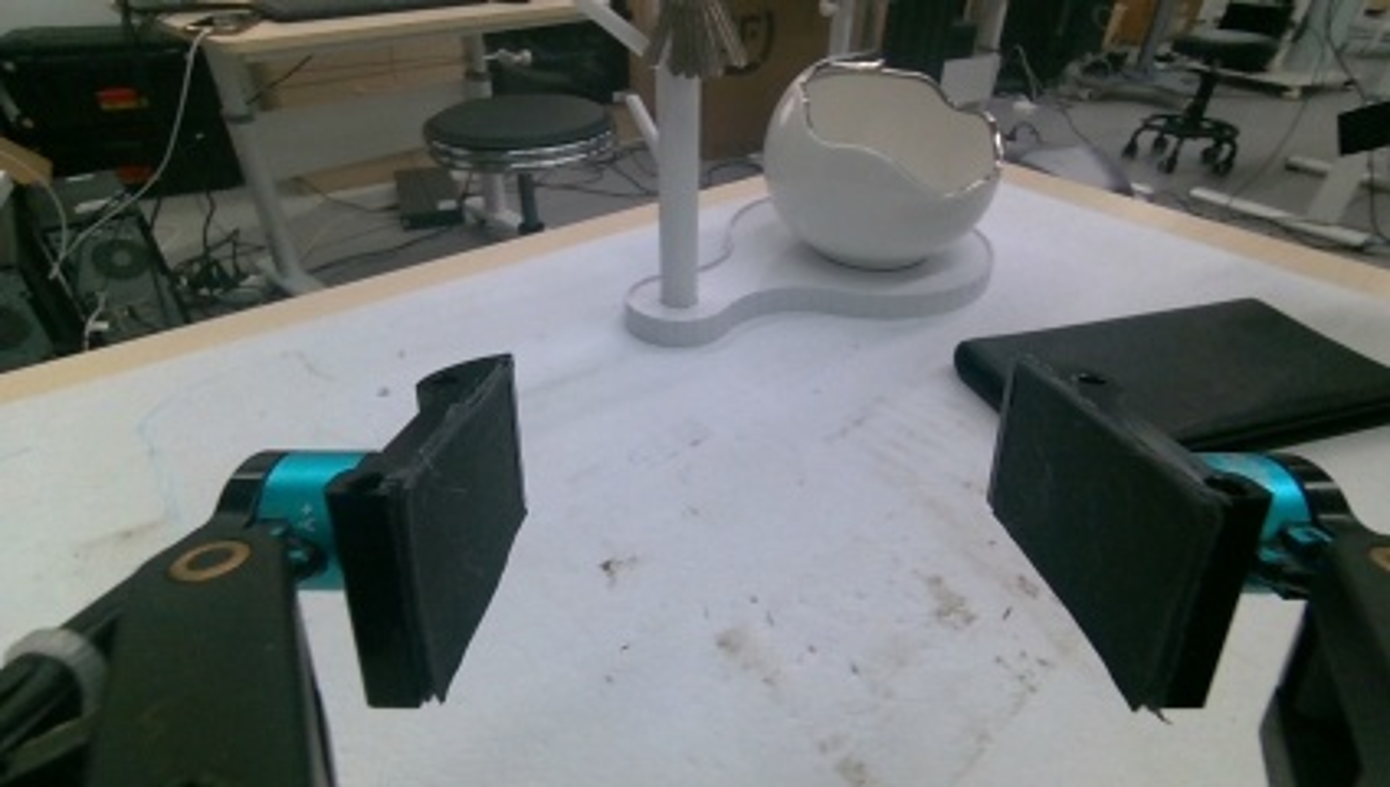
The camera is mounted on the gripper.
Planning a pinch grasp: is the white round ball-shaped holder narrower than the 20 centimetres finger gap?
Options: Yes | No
Yes
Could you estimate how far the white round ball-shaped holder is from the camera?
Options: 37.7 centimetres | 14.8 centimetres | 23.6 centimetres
37.7 centimetres
